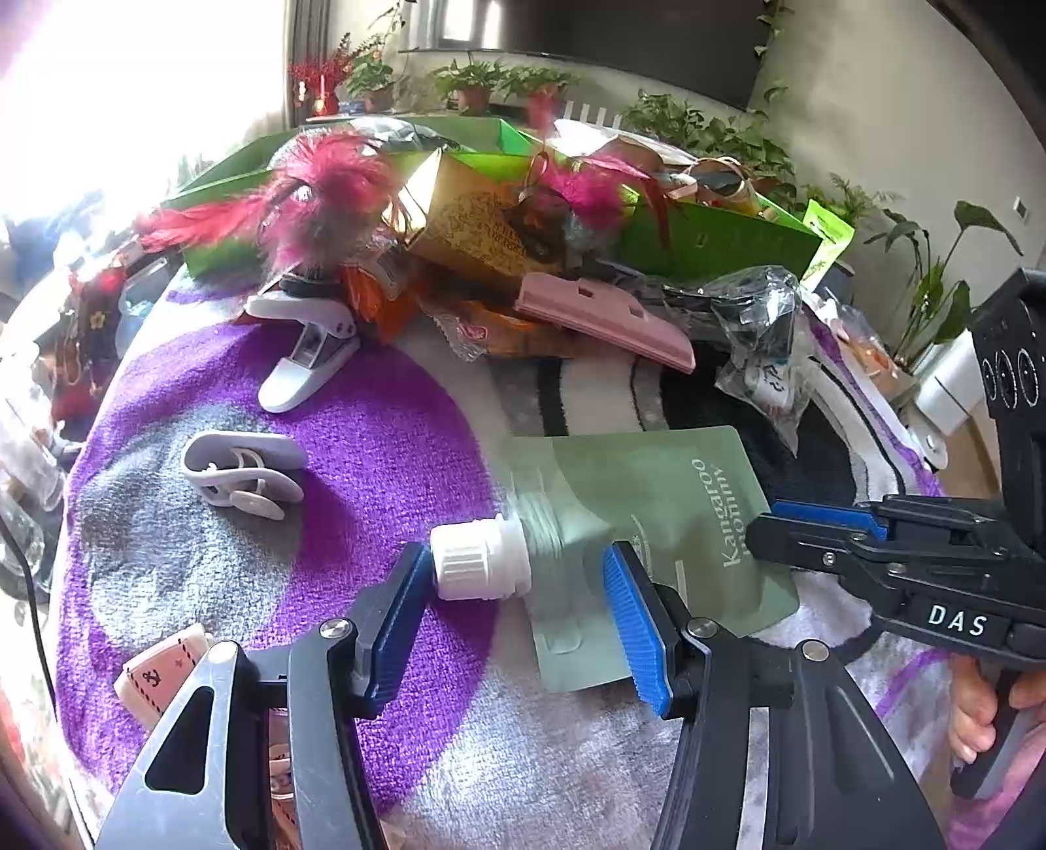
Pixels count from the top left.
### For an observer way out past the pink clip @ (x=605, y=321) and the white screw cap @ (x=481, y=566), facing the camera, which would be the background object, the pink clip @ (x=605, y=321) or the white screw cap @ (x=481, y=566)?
the white screw cap

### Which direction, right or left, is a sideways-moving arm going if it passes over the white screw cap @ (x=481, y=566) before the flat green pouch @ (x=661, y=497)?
right

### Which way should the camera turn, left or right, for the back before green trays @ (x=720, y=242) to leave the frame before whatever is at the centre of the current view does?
left

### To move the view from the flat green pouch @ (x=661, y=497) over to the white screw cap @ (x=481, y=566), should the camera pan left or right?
left

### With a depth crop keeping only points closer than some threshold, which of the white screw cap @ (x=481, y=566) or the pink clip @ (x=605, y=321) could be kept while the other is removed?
the white screw cap

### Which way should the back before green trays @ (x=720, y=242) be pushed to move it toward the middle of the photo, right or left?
left

